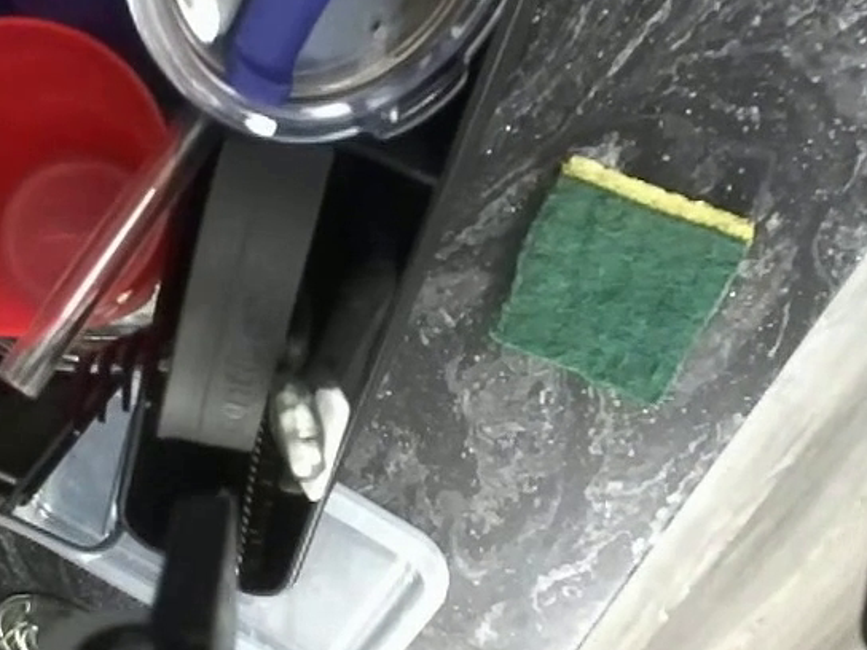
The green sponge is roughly 7.2 cm across.
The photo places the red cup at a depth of 33.2 cm.
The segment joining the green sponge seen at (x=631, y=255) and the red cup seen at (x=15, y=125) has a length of 21.6 cm.
